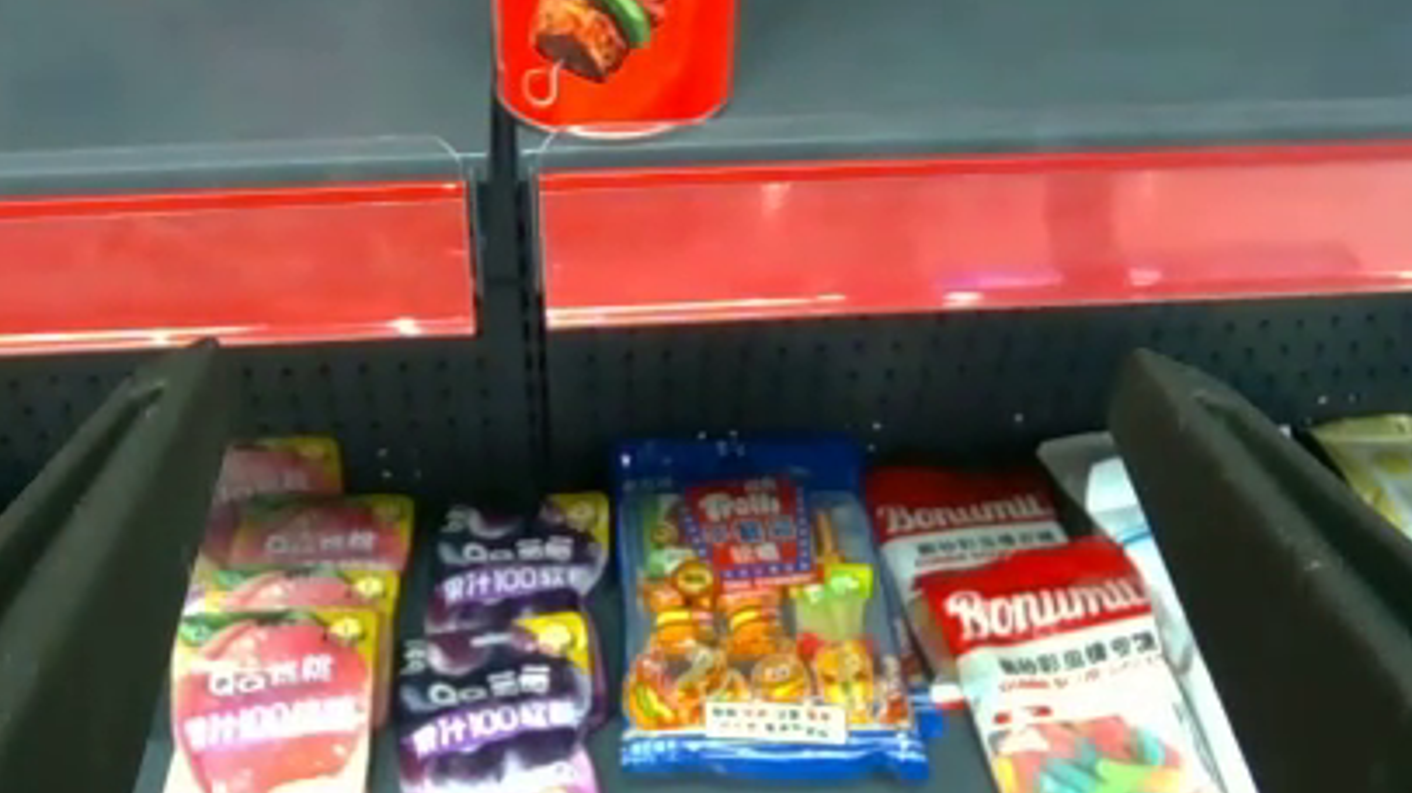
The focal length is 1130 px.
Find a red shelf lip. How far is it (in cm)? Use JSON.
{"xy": [1302, 220], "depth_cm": 29.6}
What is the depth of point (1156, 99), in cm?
30.5
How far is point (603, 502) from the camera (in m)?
0.729
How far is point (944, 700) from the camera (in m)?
0.637
